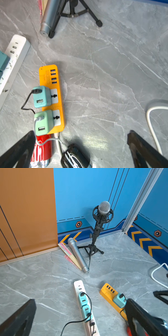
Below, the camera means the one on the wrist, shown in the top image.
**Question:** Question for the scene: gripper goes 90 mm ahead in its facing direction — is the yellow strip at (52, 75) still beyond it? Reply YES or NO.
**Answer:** YES

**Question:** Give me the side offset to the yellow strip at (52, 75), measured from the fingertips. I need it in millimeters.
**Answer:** left: 80 mm

